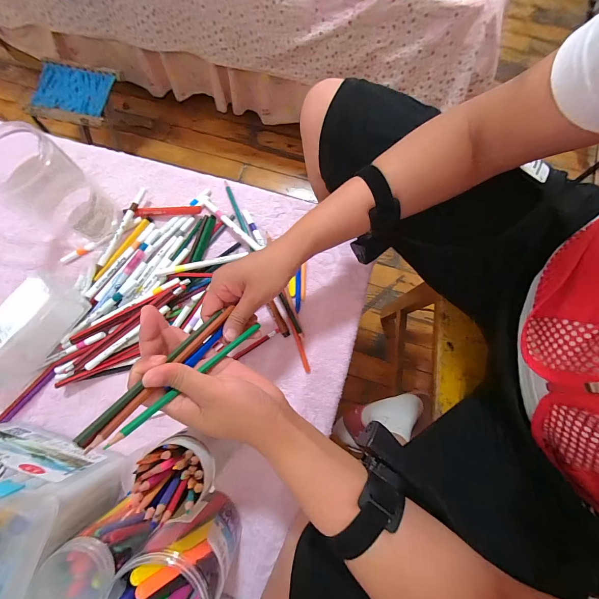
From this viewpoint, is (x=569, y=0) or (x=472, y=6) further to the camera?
(x=569, y=0)

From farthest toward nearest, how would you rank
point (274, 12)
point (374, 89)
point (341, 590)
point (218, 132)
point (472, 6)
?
point (218, 132) → point (274, 12) → point (472, 6) → point (374, 89) → point (341, 590)

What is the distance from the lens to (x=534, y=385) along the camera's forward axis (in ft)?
1.011

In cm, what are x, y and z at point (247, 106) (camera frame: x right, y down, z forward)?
(-17.1, -63.0, 96.1)

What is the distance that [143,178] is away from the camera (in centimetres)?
48.9

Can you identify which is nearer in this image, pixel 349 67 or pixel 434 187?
pixel 434 187

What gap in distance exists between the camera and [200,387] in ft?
0.790

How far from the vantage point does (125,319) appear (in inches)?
16.69

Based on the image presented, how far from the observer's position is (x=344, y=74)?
747 mm

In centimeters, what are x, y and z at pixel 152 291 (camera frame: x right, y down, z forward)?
(-21.5, -1.2, 42.9)

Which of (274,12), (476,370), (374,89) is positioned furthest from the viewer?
(274,12)

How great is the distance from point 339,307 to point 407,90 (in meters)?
0.632

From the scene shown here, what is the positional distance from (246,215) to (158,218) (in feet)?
0.469

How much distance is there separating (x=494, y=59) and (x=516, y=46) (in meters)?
0.735

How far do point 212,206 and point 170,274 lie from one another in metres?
0.130

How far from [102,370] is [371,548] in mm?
398

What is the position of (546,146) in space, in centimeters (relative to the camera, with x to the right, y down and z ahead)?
(23.0, -14.3, 27.4)

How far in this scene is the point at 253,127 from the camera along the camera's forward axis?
106.6 cm

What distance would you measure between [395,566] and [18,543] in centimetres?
31.6

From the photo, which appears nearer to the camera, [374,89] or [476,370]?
[374,89]

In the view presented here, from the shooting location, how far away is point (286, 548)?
346mm

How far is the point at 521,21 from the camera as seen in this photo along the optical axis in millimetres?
1127

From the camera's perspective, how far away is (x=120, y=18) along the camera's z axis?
0.787m
